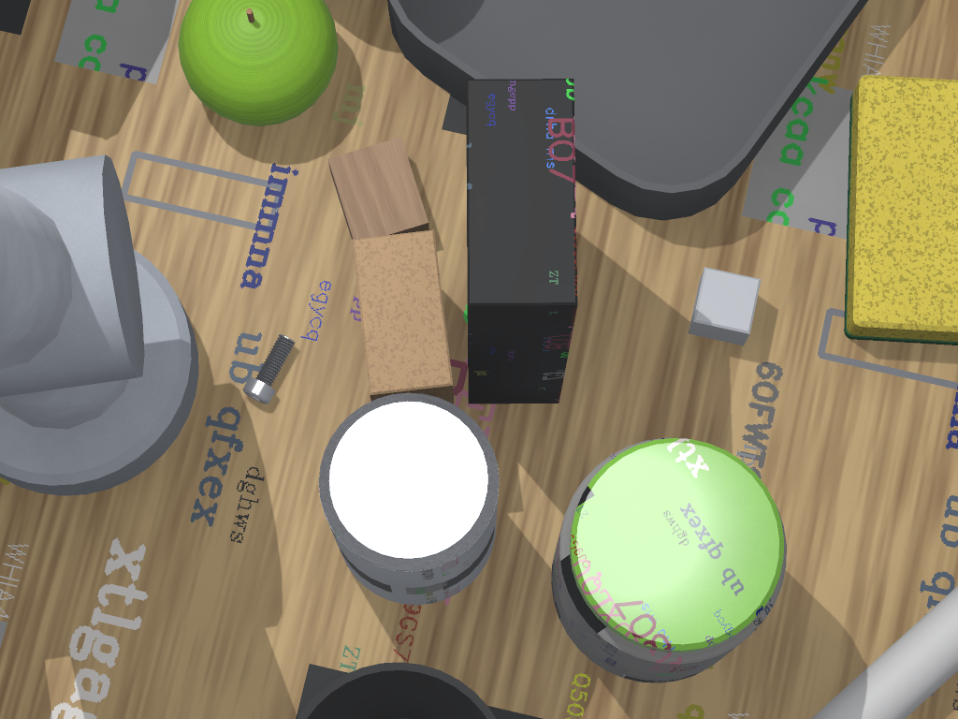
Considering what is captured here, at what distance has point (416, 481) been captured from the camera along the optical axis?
0.836 m

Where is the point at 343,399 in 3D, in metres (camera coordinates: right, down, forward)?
(-0.057, 0.017, 0.967)

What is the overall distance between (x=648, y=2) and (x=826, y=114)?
0.092 m

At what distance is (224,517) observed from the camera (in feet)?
3.137

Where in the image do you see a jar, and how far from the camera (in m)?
(667, 559), 0.833 m

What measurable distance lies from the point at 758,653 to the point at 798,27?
0.893 ft

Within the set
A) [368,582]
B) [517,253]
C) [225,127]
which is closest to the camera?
[517,253]

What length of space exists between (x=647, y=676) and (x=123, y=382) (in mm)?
240

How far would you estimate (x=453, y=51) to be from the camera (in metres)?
0.997

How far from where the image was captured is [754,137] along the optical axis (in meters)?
0.949

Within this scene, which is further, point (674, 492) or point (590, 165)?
point (590, 165)

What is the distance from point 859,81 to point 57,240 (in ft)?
1.222

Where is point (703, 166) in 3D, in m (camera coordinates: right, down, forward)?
(0.097, -0.083, 0.986)

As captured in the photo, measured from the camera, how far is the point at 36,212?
0.750 meters

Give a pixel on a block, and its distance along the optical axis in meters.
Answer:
(378, 191), 0.965 meters

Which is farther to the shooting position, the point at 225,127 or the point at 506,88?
the point at 225,127

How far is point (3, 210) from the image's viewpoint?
2.208 ft

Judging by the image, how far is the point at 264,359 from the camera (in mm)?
970

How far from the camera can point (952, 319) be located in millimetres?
948
